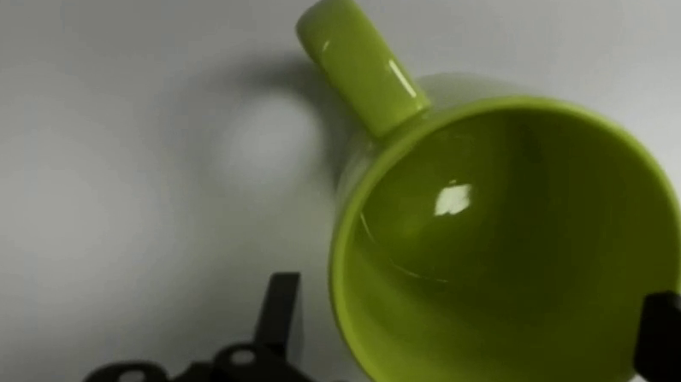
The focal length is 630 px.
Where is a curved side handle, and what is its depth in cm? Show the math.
Pixel: (360, 63)
Edge pixels: (332, 85), (387, 44)
Apparent span = √((387 - 332)² + (85 - 44)²) = 69 px
Actual span ≈ 1.7 cm
Depth = focal length × actual span / apparent span = 630 × 1.7 / 69 = 15.5 cm
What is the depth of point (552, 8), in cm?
21.9
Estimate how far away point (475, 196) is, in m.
0.229
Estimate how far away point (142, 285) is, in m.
0.252
